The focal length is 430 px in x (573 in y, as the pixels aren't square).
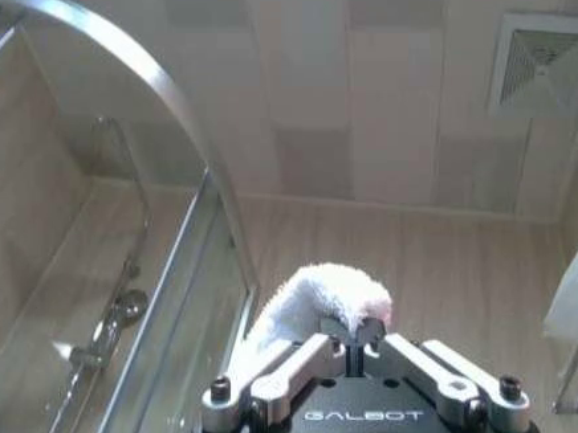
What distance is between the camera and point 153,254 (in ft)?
5.785

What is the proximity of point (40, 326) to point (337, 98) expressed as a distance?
48.46 inches

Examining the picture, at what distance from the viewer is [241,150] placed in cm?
176.3

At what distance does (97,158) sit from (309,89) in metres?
0.829

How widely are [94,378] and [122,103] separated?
754 millimetres

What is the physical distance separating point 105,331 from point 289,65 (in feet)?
3.107

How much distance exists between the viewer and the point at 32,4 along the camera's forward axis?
1.121 m

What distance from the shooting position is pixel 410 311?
1.471 m

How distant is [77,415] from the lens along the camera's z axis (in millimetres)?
1451

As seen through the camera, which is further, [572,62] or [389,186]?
[389,186]

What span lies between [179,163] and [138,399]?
95.6 cm

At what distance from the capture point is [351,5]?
1312 mm

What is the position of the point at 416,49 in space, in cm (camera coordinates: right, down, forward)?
(41.3, -40.2, 133.2)

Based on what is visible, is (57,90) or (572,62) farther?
(57,90)

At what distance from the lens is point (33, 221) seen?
68.72 inches

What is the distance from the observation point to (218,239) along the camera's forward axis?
4.520 feet

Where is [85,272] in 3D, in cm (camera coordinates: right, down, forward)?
(-77.9, 15.8, 175.7)

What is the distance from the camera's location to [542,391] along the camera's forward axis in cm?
125.7

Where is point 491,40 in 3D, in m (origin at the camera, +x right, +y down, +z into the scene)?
(0.621, -0.405, 1.249)

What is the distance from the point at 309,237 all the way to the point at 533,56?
0.919 metres
